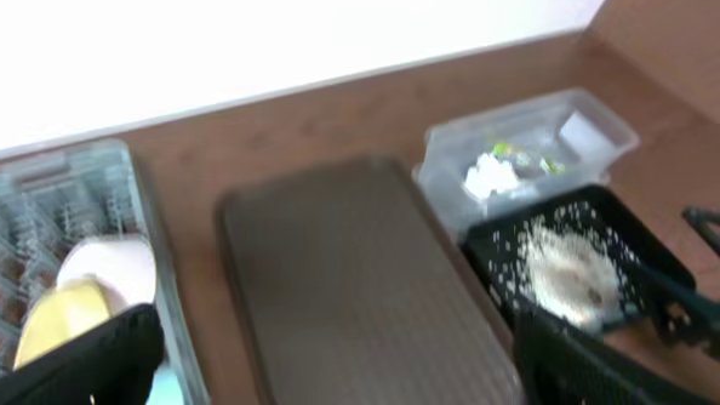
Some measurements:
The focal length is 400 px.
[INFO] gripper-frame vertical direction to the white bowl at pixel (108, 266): down
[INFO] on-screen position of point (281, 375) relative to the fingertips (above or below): below
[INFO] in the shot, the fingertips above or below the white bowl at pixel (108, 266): below
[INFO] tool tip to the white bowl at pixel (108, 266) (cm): 35.7
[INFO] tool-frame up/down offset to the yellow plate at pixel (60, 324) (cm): down: 16.4
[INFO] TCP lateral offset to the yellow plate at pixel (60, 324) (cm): left: 22.0
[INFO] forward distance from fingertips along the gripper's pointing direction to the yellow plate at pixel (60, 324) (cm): 16.1
